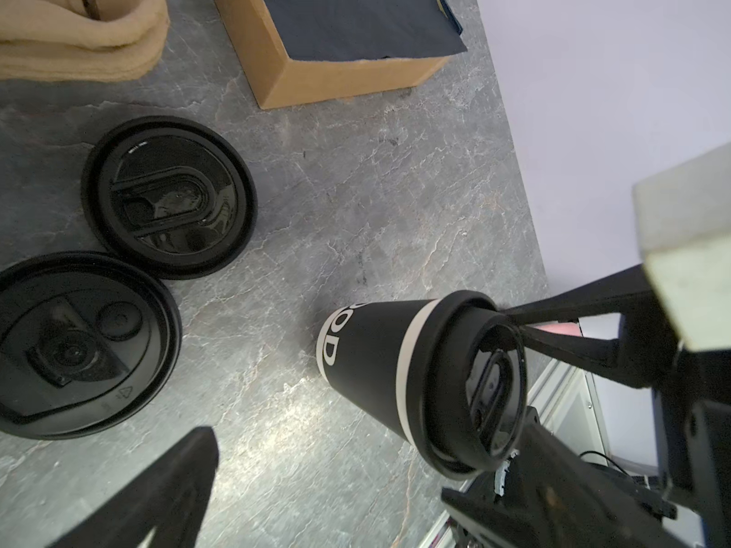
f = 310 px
Camera-to-takeout coffee at pixel <373, 360> range? Give it in millimeters.
Answer: about 169 mm
Find the real distance, not the image one, between the takeout coffee at pixel <373, 360> and the surface at <711, 49>. Give it in millimeters.
Answer: about 504 mm
So is the surface at <488, 62> further from the camera than 600 mm, would you say? (yes/no)
Answer: no
Tell me how far it is between the surface at <425, 407> and the surface at <488, 62>. Give it in millimeters.
Answer: about 497 mm
For this image, determine the depth of the surface at <203, 477>. Give it in millimeters.
Answer: about 89 mm
what is distance of the surface at <258, 531> to the camera
Give it in millimeters.
Answer: about 214 mm
Is the camera more than 310 mm away from the surface at <44, 277>? (yes/no)
Answer: no
From the camera's point of view, is the surface at <49, 340> more than 280 mm away? (yes/no)
Answer: no
